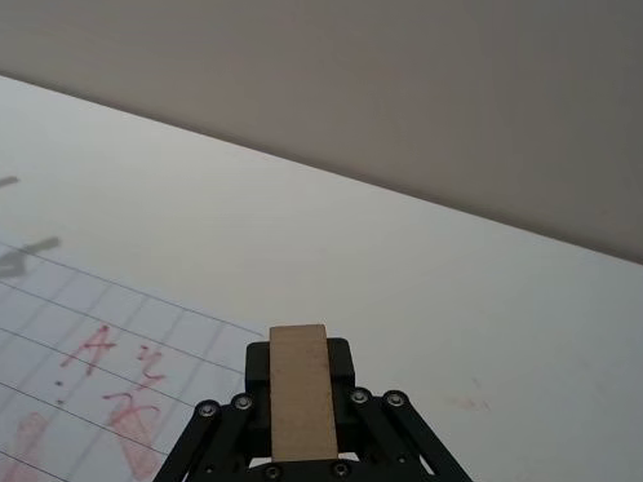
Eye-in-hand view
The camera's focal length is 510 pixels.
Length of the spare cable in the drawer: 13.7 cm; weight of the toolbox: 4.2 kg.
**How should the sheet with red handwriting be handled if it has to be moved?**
Slide it gently by an edge so that it doesn't crease or tear and the red marks don't smudge.

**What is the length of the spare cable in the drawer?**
13.7 cm

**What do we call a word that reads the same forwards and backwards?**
It is called a palindrome.

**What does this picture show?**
A black gripper holds a tan, wood-like block over a white surface, with lined paper bearing red handwriting at the lower left and a plain greyish wall behind.

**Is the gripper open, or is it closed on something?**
It is closed on a tan, wood-like block.

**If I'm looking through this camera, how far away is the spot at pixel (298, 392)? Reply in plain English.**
Looks like 5.7 in.

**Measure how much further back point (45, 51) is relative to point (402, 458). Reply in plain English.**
13.2 in behind.

